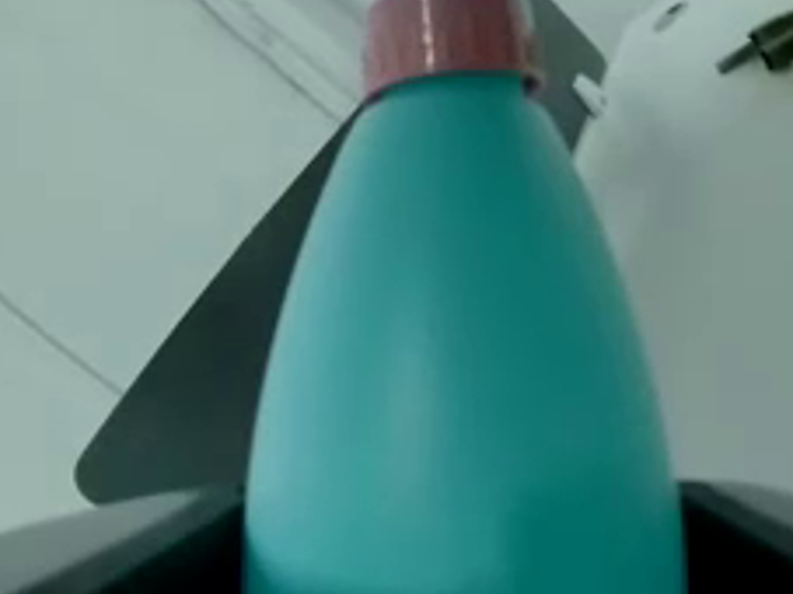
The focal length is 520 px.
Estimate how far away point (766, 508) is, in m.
0.07
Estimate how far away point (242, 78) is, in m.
0.74
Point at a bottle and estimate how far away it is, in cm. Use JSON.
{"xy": [462, 588], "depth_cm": 6.4}
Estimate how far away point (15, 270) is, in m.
0.49
